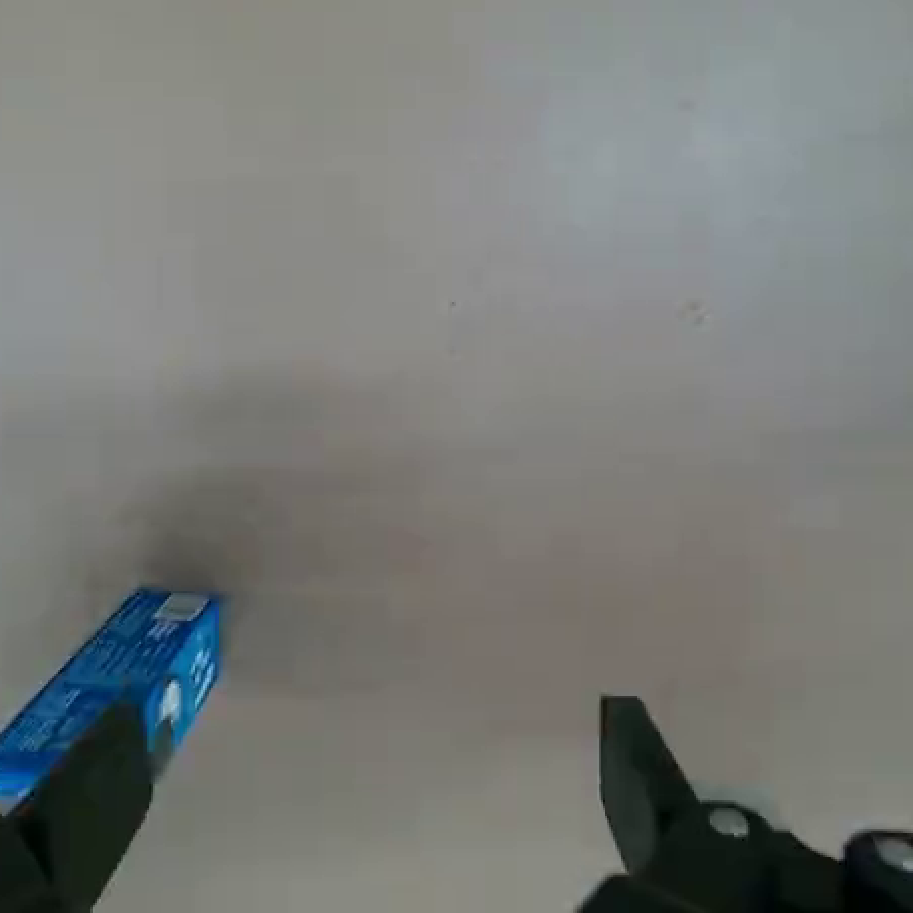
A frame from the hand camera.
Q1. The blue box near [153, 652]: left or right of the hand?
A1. left

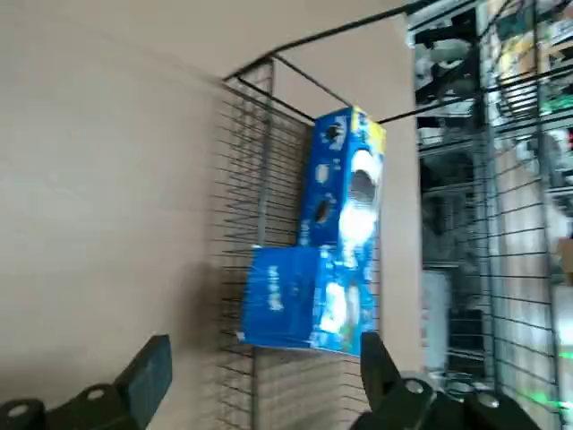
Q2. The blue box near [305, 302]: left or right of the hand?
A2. right

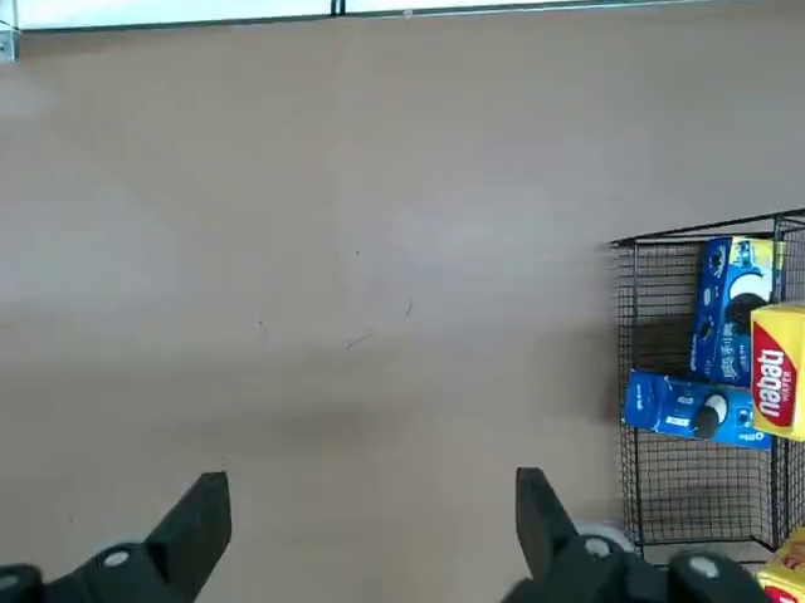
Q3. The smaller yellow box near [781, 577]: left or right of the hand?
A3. right

